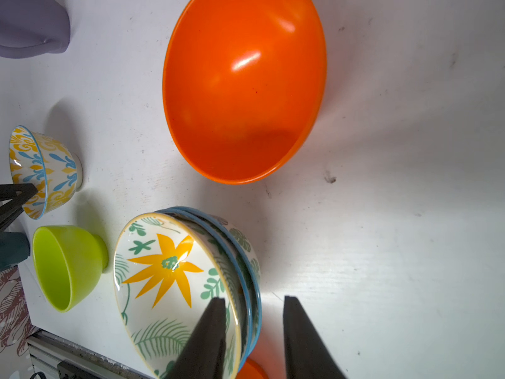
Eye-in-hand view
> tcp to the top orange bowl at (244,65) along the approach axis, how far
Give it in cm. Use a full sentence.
The top orange bowl at (244,65) lies ahead of the gripper tips, along the gripper axis, by 12.2 cm.
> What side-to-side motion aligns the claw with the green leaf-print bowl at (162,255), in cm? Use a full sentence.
Laterally, the green leaf-print bowl at (162,255) lies away from the gripper tips by 8.0 cm left.
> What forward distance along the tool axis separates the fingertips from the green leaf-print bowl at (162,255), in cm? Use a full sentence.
The forward offset of the green leaf-print bowl at (162,255) from the gripper's fingertips along the gripper's axis is 7.8 cm.
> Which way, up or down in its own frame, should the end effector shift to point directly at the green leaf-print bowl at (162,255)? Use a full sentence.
To aim directly at the green leaf-print bowl at (162,255), the end effector must shift, in its own frame, down.
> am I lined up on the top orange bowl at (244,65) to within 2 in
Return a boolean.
false
